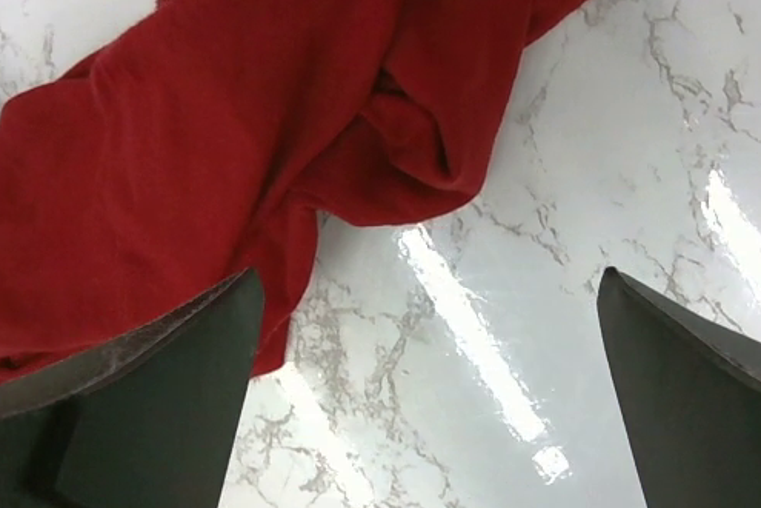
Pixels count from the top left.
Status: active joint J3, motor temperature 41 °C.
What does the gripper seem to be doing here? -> It seems to be getting ready to pick up or fold the red fabric.
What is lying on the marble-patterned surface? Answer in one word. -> Cloth
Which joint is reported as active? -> The active joint is J3.
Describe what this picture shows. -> A crumpled red cloth lies on a shiny white marble-patterned surface, with two dark gripper fingers at the lower edges and bright light reflections on the surface.
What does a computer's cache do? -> It keeps recently or often used data close at hand so it can be reached faster.
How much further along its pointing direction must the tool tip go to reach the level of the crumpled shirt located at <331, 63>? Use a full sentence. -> The forward distance from the fingertips along the approach axis to the crumpled shirt located at <331, 63> is 2.8 in.
